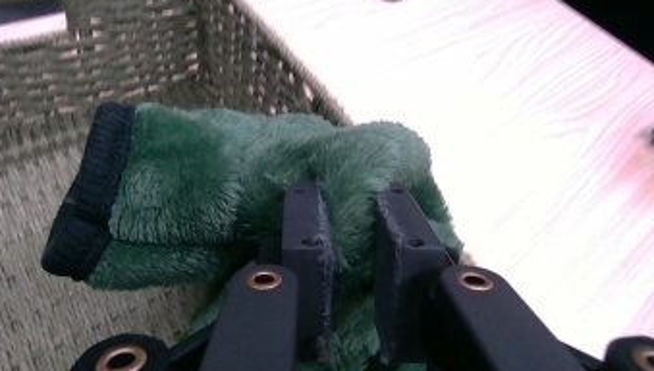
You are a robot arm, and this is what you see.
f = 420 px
Q: Please tell me whether pixel (0, 142) or pixel (255, 325) is farther from the camera.
Options: pixel (0, 142) | pixel (255, 325)
A: pixel (0, 142)
Q: When you look at this picture and think about how far things are from the camera, which would you say is nearer, pixel (629, 190) or pixel (53, 157)?
Options: pixel (53, 157) | pixel (629, 190)
A: pixel (53, 157)
Q: the depth at pixel (49, 194)?
Options: 852 millimeters | 480 millimeters | 1513 millimeters | 270 millimeters
A: 270 millimeters
